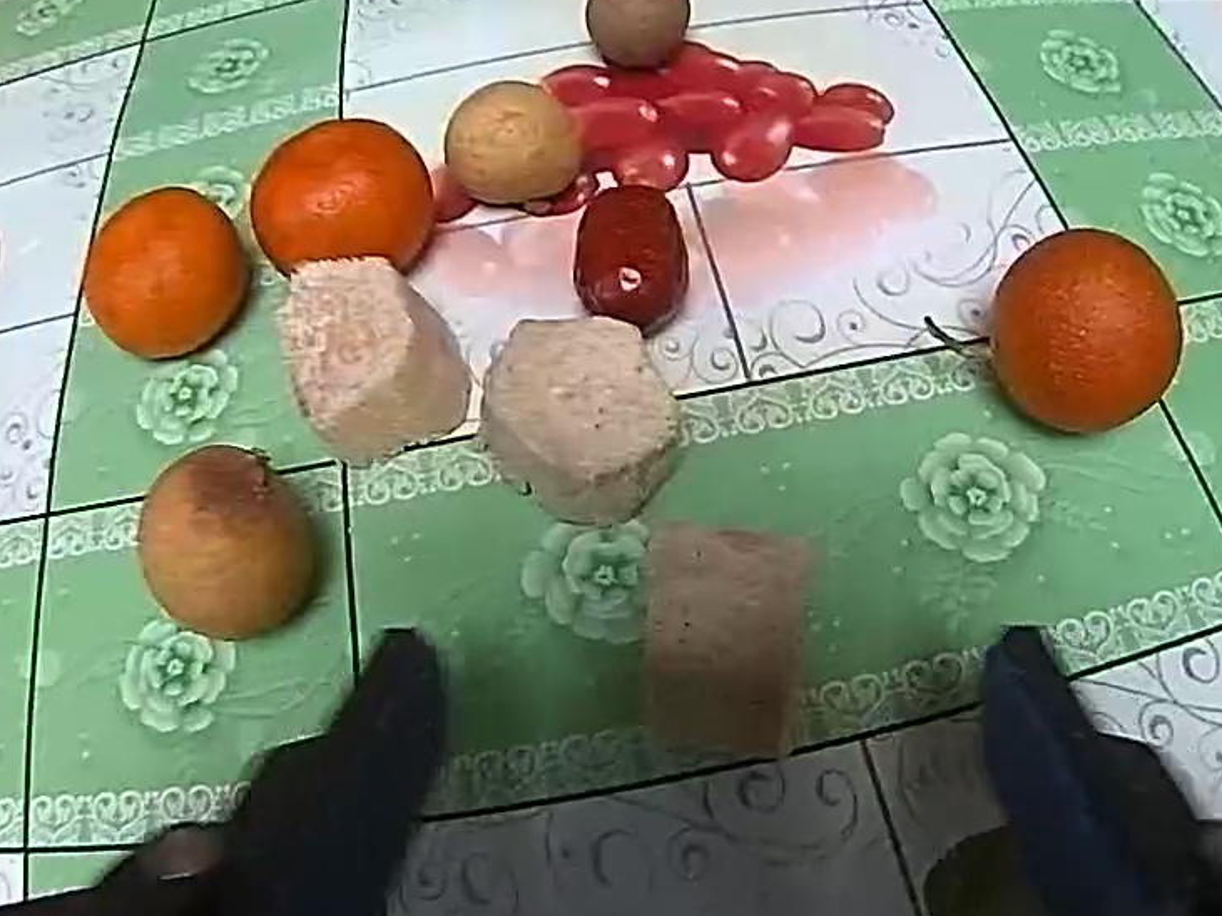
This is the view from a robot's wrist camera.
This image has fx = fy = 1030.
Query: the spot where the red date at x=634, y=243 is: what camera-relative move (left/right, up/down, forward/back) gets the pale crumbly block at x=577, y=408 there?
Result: Right by 0.7 centimeters, then up by 2.6 centimeters, then forward by 1.9 centimeters.
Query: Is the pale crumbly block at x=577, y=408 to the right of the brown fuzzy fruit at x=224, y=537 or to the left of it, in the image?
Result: Right.
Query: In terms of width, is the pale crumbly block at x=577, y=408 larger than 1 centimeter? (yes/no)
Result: Yes.
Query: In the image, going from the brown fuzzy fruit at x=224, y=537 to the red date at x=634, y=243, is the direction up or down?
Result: Up.
